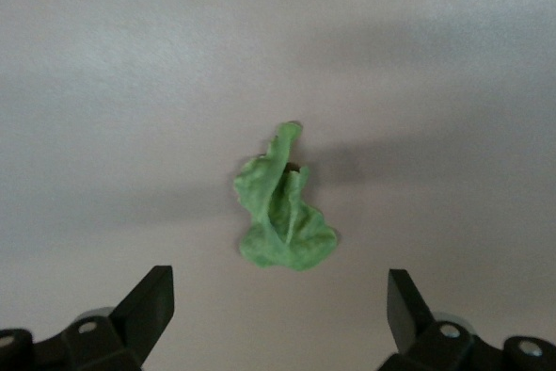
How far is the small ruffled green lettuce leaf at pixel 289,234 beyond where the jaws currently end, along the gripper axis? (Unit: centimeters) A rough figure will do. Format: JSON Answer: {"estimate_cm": 10}
